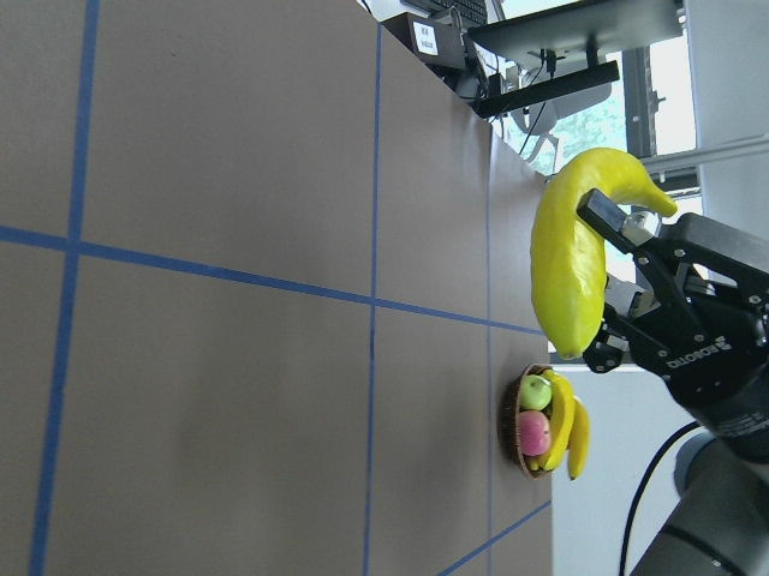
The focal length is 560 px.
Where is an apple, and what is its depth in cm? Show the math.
Pixel: (535, 387)
Edge pixels: (536, 375), (536, 409)
Size in the image = 409 - 375 = 34 px
Actual size ≈ 6.9 cm
Depth = focal length · actual size / size in the image = 560 · 6.9 / 34 = 113.6 cm
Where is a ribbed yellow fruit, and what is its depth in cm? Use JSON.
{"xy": [567, 249], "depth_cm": 30.1}
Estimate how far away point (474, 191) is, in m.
1.045
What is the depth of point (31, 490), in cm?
36.8
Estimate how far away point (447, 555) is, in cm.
86.6
